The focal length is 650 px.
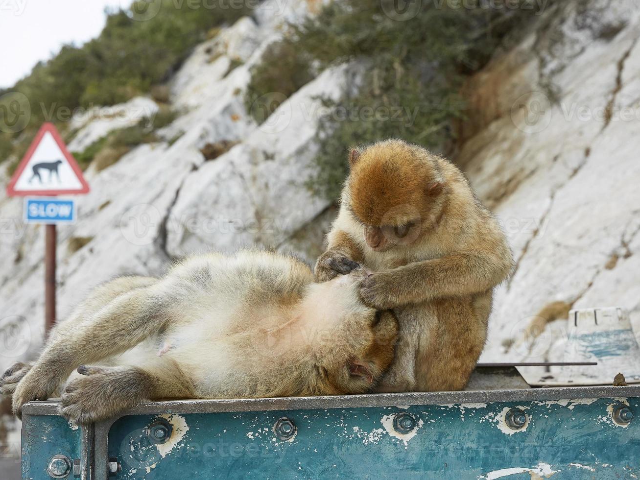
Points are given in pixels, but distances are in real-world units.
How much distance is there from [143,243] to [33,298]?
3.15 metres

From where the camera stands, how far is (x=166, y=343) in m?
2.59

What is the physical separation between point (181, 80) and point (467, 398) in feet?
59.7

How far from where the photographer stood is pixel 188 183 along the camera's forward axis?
10507 mm

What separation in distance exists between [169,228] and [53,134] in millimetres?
3130

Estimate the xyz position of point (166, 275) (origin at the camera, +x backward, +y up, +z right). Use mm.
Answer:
(-2846, -154, -673)

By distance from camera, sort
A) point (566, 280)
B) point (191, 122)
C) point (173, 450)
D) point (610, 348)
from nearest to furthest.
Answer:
1. point (173, 450)
2. point (610, 348)
3. point (566, 280)
4. point (191, 122)

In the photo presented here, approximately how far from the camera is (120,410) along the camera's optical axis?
6.90 ft

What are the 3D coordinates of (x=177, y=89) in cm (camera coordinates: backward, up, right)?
(-1864, 432, -410)

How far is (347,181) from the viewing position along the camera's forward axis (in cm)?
311

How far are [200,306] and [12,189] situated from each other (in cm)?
510

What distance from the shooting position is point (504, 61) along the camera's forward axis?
10.5 metres

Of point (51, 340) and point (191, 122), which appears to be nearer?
point (51, 340)

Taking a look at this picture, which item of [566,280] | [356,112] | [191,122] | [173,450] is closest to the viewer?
[173,450]

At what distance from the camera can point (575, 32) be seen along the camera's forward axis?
9804 mm

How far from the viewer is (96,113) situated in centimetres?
1753

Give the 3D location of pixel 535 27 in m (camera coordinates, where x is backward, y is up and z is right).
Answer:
(-10.44, 3.38, 3.43)

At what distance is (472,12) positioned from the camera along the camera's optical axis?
1039cm

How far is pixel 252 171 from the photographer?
1003 cm

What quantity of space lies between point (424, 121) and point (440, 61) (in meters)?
1.41

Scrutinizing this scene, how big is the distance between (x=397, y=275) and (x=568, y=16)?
873cm

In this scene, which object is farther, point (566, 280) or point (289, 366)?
point (566, 280)
